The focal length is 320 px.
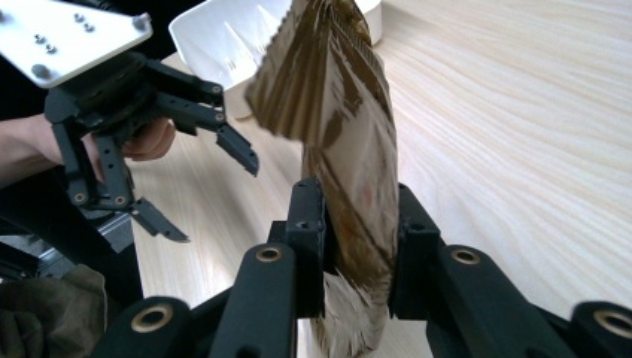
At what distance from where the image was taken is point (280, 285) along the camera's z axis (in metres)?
0.062

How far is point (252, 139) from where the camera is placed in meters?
0.364

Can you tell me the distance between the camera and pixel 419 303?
0.262 ft

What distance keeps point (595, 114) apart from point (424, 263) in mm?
274

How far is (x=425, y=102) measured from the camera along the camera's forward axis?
12.49 inches

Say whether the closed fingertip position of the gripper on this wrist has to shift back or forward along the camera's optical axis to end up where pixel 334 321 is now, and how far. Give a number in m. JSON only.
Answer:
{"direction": "back", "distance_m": 0.021}

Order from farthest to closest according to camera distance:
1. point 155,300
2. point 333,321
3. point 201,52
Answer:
point 201,52 → point 333,321 → point 155,300

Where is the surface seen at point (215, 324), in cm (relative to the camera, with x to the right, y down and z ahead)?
(-2.0, 2.9, 6.5)

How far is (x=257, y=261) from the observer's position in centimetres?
6.9

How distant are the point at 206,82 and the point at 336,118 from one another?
20.2 cm

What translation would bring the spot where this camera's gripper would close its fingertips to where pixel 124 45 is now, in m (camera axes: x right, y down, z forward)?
(-0.117, -0.085, 0.070)

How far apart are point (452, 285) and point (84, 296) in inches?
16.70

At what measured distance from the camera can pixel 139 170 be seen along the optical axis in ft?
1.294

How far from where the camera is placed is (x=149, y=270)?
0.296 m

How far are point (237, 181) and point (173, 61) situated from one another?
1.143ft

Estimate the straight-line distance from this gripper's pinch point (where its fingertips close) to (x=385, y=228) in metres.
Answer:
0.038

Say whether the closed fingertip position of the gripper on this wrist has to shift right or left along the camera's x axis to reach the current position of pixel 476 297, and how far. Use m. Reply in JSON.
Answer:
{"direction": "right", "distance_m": 0.020}

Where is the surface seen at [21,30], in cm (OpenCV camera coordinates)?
(-15.4, -7.8, 16.9)

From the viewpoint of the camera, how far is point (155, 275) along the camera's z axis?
290 mm

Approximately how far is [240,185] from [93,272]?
0.235m

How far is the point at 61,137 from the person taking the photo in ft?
0.673

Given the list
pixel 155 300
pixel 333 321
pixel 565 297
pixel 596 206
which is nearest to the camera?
pixel 155 300

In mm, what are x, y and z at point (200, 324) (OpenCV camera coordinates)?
(-22, 28, 63)

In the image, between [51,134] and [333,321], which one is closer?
[333,321]

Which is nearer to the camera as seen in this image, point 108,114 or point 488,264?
point 488,264

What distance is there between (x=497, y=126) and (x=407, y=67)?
125mm

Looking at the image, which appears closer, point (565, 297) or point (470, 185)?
point (565, 297)
